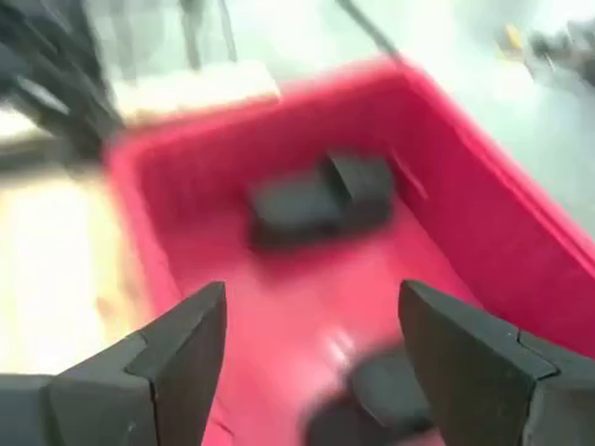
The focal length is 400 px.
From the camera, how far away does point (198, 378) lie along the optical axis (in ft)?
0.259

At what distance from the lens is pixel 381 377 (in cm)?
51.9

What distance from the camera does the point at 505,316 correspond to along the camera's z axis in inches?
22.58

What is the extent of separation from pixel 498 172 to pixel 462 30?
83.9cm

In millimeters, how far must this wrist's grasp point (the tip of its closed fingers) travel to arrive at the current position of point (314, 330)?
487

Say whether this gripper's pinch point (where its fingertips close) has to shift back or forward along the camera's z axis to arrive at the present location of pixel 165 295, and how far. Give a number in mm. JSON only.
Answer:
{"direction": "forward", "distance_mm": 264}

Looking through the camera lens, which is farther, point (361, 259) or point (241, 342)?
point (361, 259)

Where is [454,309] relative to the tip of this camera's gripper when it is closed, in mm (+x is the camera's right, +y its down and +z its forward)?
(28, -1, -23)

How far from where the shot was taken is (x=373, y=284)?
622 millimetres

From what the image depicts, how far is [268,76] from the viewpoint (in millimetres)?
887

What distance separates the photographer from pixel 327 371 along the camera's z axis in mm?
548

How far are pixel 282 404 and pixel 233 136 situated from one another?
0.356 metres

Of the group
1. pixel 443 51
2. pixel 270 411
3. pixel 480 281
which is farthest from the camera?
pixel 443 51

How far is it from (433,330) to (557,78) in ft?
4.086

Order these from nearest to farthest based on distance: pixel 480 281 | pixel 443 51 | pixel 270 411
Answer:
pixel 270 411, pixel 480 281, pixel 443 51

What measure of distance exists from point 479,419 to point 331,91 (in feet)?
1.707

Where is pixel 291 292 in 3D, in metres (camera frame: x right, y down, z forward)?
(-0.009, 0.105, 0.604)

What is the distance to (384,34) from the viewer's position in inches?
42.63

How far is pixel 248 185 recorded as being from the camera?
62.3cm

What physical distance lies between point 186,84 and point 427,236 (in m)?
0.549

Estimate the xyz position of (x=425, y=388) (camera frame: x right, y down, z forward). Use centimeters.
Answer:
(2.9, 3.7, 9.2)

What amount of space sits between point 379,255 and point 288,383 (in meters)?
0.244

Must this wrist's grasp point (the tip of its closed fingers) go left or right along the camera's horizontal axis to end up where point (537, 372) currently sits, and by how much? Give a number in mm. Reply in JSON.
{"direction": "right", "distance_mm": 31}

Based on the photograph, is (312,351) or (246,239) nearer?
(312,351)

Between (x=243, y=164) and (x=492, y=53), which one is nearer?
(x=243, y=164)

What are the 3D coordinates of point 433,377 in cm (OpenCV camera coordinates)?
(3.0, 3.4, 9.0)

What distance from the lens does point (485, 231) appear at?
1.809 feet
